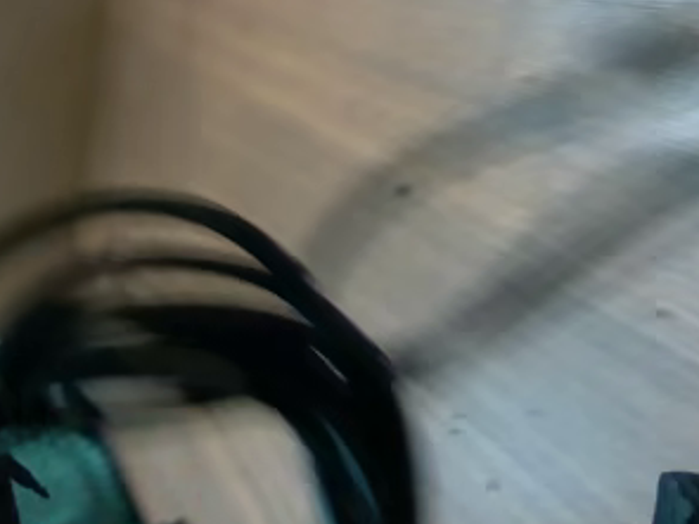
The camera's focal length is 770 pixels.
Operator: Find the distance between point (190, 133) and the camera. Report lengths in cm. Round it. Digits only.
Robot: 61
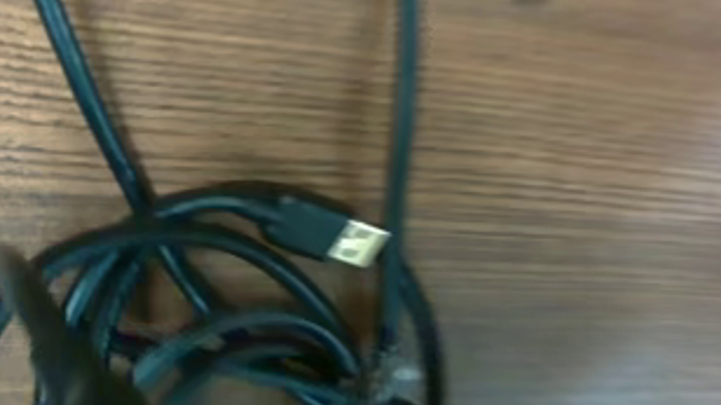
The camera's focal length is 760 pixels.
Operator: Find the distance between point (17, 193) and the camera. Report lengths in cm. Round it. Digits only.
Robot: 16
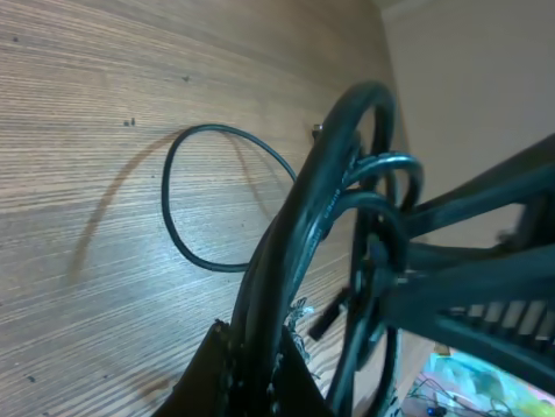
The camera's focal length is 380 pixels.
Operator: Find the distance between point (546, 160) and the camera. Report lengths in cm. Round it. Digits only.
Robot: 13
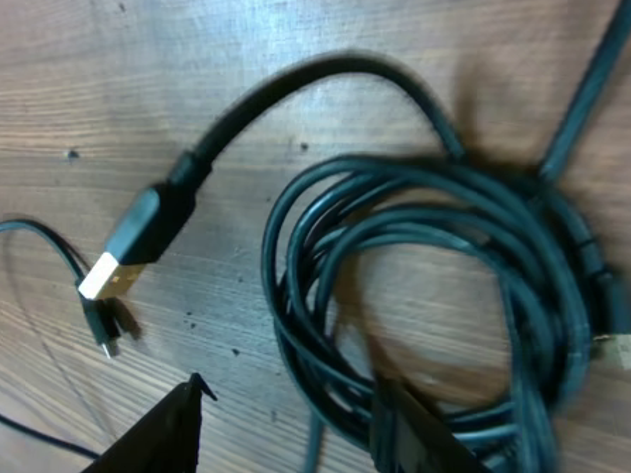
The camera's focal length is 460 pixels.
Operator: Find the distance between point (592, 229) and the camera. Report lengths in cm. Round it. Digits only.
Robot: 14
